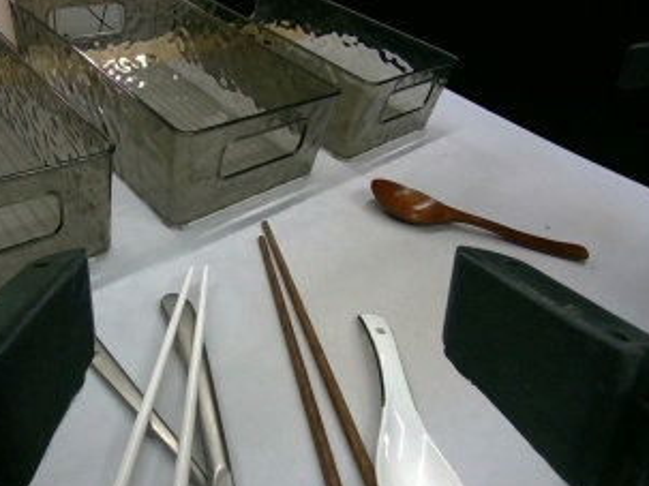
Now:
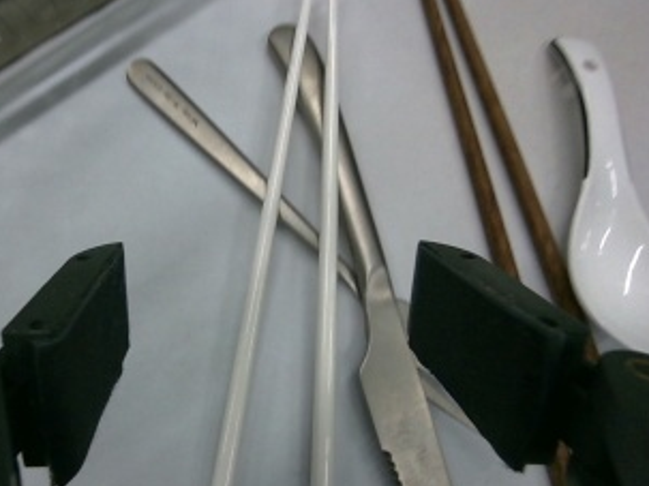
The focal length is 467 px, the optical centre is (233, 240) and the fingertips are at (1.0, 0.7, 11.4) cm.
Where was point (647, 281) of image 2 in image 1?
[435, 483]
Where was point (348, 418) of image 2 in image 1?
out of view
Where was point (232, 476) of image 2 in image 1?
out of view
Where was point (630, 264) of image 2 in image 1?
[421, 468]
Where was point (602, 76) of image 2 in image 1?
[389, 337]
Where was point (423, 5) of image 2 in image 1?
[271, 287]
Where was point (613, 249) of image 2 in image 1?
[408, 456]
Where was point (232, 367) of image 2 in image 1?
out of view
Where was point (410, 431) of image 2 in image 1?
out of view
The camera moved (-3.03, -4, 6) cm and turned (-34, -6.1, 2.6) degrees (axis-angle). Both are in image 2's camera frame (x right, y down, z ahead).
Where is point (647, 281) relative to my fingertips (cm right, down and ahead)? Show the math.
Match in image 1: (435, 483)
Lens distortion: small
Corrected for the turn = (435, 483) rotated by (34, 6.1, -2.6) degrees = (477, 181)
Disparity in x = 477 - 647 = -170 px
Pixels from centre = 477 - 233 = 244 px
Depth = (focal length * move right - pixels from centre * move ahead) / disparity = (467 * (-3.03) - 244 * 6) / (-170) = (-1415.01 - 1464) / (-170) = -2879.01 / (-170) = 16.9 cm
Right of the camera: about 15.2 cm
Down from the camera: about 1.5 cm
From the fingertips = (right, down, depth) - fingertips = (15.2, 1.5, 16.9) - (1.0, 0.7, 11.4) = (14.2, 0.8, 5.5) cm
Would the fingertips close on that exact spot? no
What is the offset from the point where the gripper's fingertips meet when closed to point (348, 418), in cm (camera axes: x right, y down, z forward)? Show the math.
Match in image 1: out of view, so can't triangulate
Depth: about 16.1 cm
Right of the camera = (x - centre x) * depth / focal length = (348 - 233) * 16.1 / 467 = 4.0 cm
Down from the camera = (y - centre y) * depth / focal length = (418 - 240) * 16.1 / 467 = 6.1 cm
From the fingertips = (right, down, depth) - fingertips = (4.0, 6.1, 16.1) - (1.0, 0.7, 11.4) = (3.0, 5.4, 4.7) cm
Would the fingertips close on that exact spot? no
